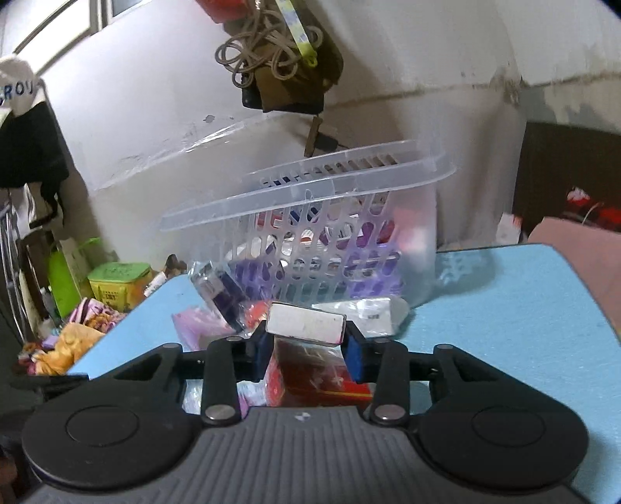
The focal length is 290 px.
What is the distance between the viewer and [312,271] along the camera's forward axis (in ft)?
0.814

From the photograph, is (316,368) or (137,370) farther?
(316,368)

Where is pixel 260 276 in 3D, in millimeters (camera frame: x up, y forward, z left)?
(-17, 271, 45)

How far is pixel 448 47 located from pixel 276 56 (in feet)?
2.155

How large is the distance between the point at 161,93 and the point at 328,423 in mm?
1110

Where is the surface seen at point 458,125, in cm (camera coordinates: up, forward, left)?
(48.1, 85.6, -54.4)

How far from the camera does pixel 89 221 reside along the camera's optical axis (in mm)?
987

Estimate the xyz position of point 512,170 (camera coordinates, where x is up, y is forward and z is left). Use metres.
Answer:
(0.355, 0.908, -0.826)

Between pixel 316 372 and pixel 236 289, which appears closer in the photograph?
pixel 316 372

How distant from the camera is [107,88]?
2.538 feet

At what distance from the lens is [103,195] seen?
0.946m

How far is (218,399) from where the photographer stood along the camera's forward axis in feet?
0.200

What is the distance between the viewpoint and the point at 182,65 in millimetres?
773

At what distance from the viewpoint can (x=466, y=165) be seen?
0.917 meters

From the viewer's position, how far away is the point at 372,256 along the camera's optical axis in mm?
222

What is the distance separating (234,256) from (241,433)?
8.97 inches

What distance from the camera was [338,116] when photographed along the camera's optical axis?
86.5 cm

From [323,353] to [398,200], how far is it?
0.388 feet

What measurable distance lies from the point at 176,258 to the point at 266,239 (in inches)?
37.05

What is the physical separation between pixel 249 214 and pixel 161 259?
100.0 cm

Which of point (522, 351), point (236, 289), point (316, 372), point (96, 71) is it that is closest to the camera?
point (316, 372)

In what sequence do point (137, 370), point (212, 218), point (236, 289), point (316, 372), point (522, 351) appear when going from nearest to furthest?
point (137, 370)
point (316, 372)
point (522, 351)
point (212, 218)
point (236, 289)

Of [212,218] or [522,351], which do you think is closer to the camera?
[522,351]
